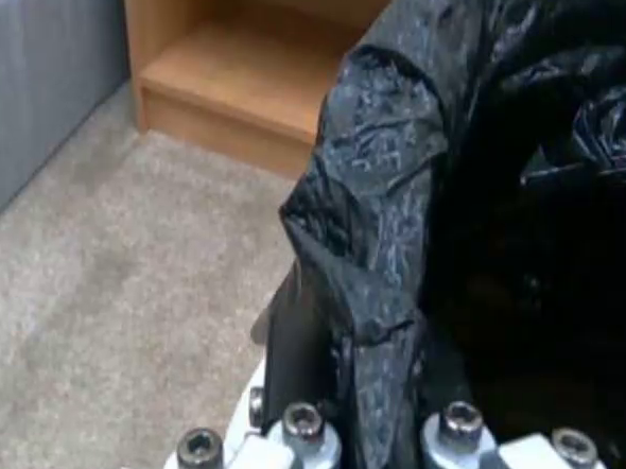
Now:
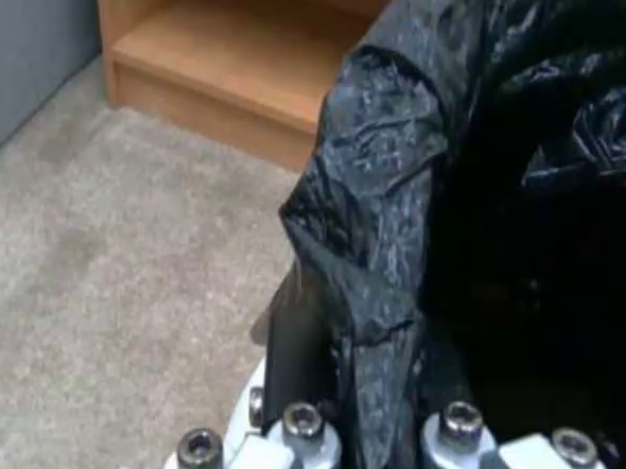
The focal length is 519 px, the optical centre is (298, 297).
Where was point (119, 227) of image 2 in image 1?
[151, 247]
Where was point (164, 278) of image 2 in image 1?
[195, 295]
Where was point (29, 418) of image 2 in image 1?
[71, 432]
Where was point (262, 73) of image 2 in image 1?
[285, 95]
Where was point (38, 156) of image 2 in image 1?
[72, 180]
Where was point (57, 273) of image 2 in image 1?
[93, 292]
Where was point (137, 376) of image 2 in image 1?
[172, 390]
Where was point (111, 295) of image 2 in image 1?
[145, 313]
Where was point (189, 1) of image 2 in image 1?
[212, 27]
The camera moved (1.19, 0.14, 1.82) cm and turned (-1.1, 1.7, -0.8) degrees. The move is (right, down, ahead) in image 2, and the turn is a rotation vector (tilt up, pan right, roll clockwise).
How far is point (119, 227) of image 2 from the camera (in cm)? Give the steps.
In image 1: (151, 247)
Lens distortion: small, but non-square pixels can throw off triangulation
Estimated depth ~ 59.2 cm
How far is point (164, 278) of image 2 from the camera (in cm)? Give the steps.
In image 1: (195, 295)
Lens distortion: small
Corrected for the turn = (195, 295) rotated by (1.1, -1.7, 0.8) degrees = (179, 283)
Parallax in x = 179 - 164 = 15 px
Pixels from centre = 179 - 298 = -119 px
Depth = (focal length * move right - pixels from centre * move ahead) / parallax = (519 * 1.19 - (-119) * 1.82) / 15 = (617.61 - (-216.58)) / 15 = 834.19 / 15 = 55.6 cm
